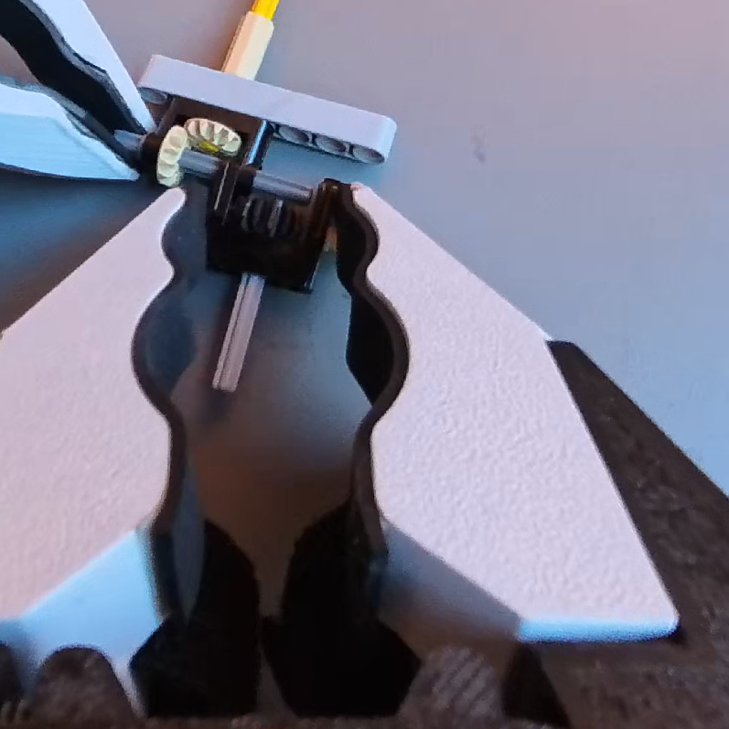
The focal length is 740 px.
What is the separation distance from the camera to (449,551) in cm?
7.3

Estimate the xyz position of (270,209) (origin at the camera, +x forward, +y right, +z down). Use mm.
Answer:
(141, -19, -31)

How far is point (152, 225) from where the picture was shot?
0.370ft

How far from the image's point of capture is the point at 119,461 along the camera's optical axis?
0.077 metres

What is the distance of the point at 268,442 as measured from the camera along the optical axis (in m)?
0.146

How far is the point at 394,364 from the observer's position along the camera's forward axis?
96mm

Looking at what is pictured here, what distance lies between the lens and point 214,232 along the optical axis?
142 mm

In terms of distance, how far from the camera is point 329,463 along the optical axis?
5.71 inches

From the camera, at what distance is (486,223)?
152 mm

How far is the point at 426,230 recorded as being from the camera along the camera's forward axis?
15.2 centimetres
